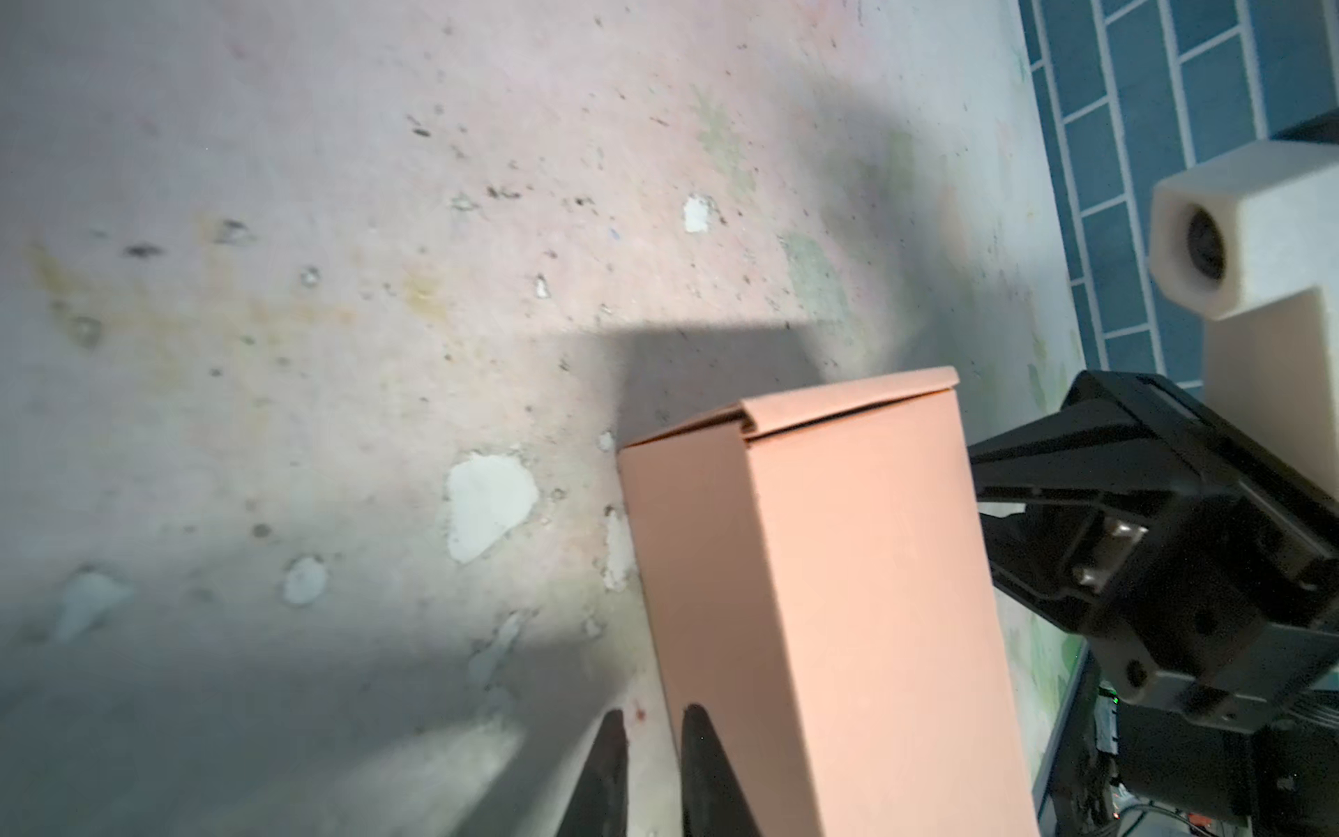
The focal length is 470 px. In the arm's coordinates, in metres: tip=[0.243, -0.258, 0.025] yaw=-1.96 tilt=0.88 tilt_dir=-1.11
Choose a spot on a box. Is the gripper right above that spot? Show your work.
Box: at (802, 503)
Going straight down, the gripper lands at: (600, 707)
Gap right in the image ≈ 0.018 m
Gap up in the image ≈ 0.041 m
Image right, in the arm's axes = (cos(yaw), sin(yaw)) = (cos(-1.96), sin(-1.96)) = (-0.379, -0.925)
Image up, in the arm's axes = (-sin(yaw), cos(yaw)) = (0.925, -0.379)
Move = gap right × image right + gap up × image up = 0.018 × (-0.379, -0.925) + 0.041 × (0.925, -0.379) = (0.031, -0.032) m
Goal = tip + move = (0.243, -0.258) + (0.031, -0.032) = (0.274, -0.290) m
Distance to move = √(0.031² + (-0.032)²) = 0.045 m
Lined up (within 0.02 m)? 0.045 ≥ 0.02, so no
